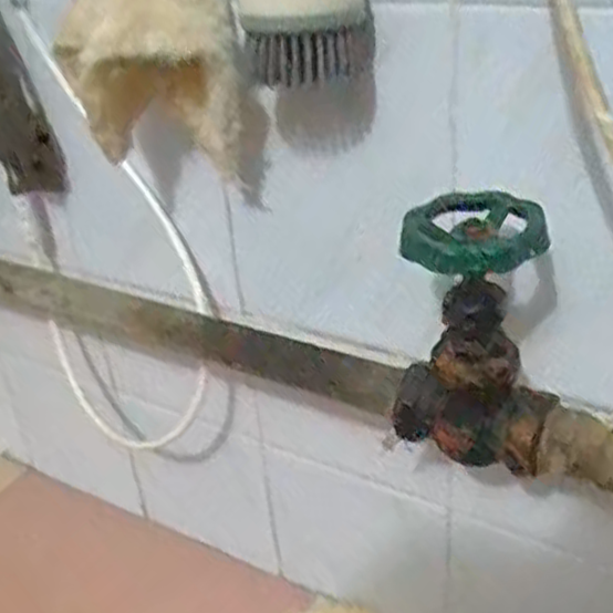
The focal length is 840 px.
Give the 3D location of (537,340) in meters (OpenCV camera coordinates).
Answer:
(0.119, 0.018, 0.437)

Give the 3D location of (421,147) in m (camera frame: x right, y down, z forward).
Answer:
(0.058, -0.081, 0.435)

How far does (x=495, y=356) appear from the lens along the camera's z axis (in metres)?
0.383

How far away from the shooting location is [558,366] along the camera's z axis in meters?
0.437

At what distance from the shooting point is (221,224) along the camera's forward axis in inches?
20.84

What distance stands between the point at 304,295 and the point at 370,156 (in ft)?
0.359

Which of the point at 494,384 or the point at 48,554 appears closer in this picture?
the point at 494,384

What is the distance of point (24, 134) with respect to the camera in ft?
1.840

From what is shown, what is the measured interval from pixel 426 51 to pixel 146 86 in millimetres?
140

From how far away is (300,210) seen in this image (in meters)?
0.488

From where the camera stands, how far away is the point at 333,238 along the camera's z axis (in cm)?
49.1

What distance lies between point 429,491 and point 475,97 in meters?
0.260

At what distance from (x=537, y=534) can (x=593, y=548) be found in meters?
0.036

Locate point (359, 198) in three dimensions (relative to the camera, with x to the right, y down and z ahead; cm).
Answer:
(2.9, -6.0, 47.0)

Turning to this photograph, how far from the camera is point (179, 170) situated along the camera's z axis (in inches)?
20.47

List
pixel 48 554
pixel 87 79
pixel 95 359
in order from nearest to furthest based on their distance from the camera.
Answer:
pixel 87 79 < pixel 95 359 < pixel 48 554

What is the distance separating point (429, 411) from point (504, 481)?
0.454 ft

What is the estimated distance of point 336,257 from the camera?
1.628 feet

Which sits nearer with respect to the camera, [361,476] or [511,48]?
[511,48]

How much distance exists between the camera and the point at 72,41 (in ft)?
1.336

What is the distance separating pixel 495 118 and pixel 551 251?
0.070m

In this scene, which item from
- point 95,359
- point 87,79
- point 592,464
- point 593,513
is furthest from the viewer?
point 95,359

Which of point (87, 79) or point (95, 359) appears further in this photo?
point (95, 359)
